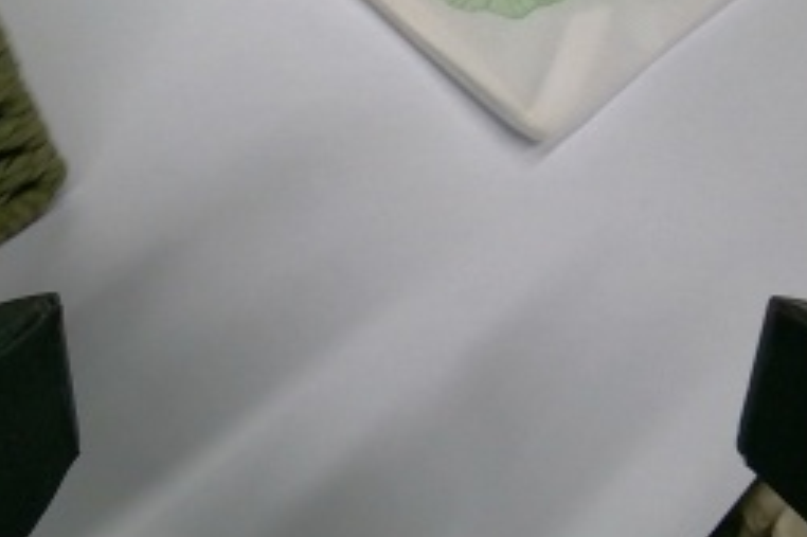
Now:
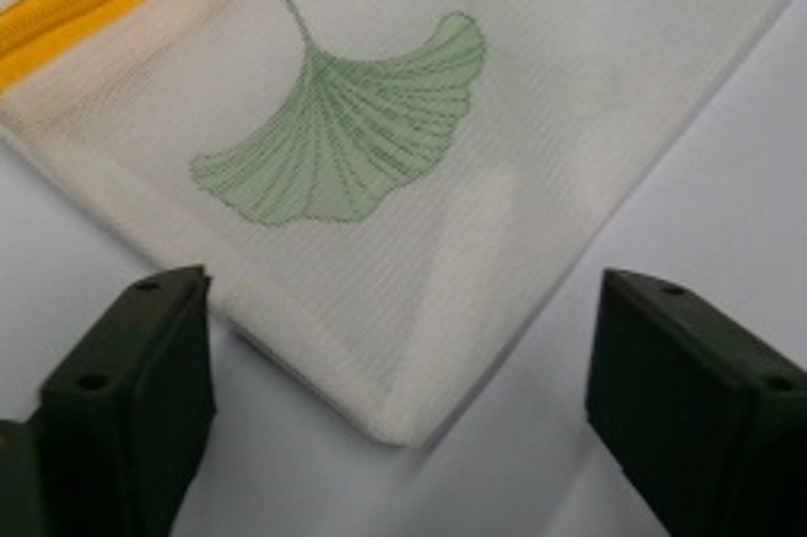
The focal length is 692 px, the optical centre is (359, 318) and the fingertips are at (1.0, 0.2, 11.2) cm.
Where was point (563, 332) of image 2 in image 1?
[634, 109]
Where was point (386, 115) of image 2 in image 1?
out of view
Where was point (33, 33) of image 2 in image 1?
out of view
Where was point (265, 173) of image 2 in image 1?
out of view
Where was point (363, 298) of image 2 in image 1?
[516, 60]
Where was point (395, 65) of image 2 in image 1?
out of view
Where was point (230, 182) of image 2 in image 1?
out of view
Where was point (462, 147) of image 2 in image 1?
out of view
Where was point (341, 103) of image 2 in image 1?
out of view
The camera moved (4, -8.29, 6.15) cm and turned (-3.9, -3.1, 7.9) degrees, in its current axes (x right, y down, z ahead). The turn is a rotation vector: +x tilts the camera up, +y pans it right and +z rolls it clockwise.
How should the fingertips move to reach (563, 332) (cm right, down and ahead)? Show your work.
Match in image 1: (634, 109)
Lens distortion: small
With the camera's turn undone = (634, 109) rotated by (3.9, 3.1, -7.9) degrees = (649, 10)
Parallax in y = 10 - 332 = -322 px
Pixels from centre = 10 - 318 = -308 px
Depth = (focal length * move down - pixels from centre * move ahead) / parallax = (692 * (-8.29) - (-308) * 6.15) / (-322) = (-5736.68 - (-1894.2)) / (-322) = -3842.48 / (-322) = 11.9 cm
Right of the camera = (x - centre x) * depth / focal length = (563 - 359) * 11.9 / 692 = 3.5 cm
Down from the camera = (y - centre y) * depth / focal length = (332 - 318) * 11.9 / 692 = 0.2 cm
From the fingertips = (right, down, depth) - fingertips = (3.5, 0.2, 11.9) - (1.0, 0.2, 11.2) = (2.5, 0.0, 0.7) cm
Between the fingers? maybe
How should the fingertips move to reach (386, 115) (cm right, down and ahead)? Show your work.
Match in image 1: out of view, so can't triangulate
Estimated depth ≈ 12.4 cm
Right of the camera = (x - centre x) * depth / focal length = (386 - 359) * 12.4 / 692 = 0.5 cm
Down from the camera = (y - centre y) * depth / focal length = (115 - 318) * 12.4 / 692 = -3.6 cm
From the fingertips = (right, down, depth) - fingertips = (0.5, -3.6, 12.4) - (1.0, 0.2, 11.2) = (-0.5, -3.8, 1.2) cm
Between the fingers? no
